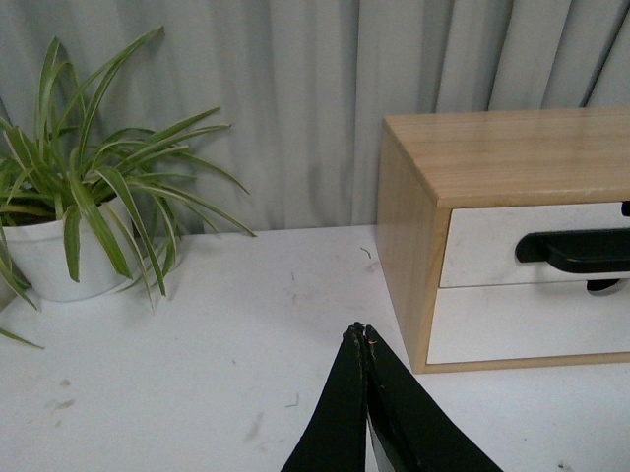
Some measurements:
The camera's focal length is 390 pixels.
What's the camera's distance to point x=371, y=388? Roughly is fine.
Roughly 8 cm.
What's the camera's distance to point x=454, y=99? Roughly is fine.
Roughly 56 cm.
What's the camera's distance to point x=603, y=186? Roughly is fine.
Roughly 31 cm.
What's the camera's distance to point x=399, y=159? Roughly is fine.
Roughly 43 cm.
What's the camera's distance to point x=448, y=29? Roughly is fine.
Roughly 51 cm.
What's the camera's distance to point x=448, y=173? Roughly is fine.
Roughly 34 cm.
